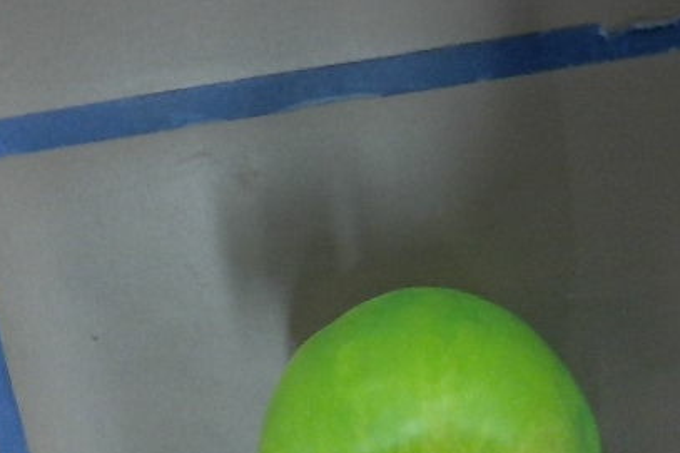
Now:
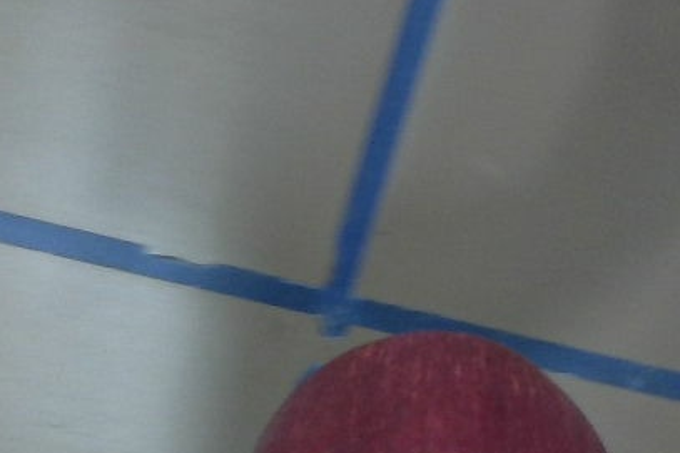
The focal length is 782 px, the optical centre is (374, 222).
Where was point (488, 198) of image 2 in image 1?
out of view
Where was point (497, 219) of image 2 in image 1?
out of view
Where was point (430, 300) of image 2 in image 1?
out of view
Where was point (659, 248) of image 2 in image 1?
out of view
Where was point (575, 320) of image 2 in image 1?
out of view
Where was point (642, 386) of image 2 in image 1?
out of view
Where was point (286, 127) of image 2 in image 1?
out of view
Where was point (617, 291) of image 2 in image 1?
out of view
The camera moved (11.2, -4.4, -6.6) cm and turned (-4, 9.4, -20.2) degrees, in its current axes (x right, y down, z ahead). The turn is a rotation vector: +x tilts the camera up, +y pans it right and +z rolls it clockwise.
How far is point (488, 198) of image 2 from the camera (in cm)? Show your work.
Same point in image 1: out of view, so can't triangulate
Depth by eye ≈ 26.0 cm
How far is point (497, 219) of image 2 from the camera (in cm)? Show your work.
Same point in image 1: out of view, so can't triangulate
Depth by eye ≈ 26.3 cm
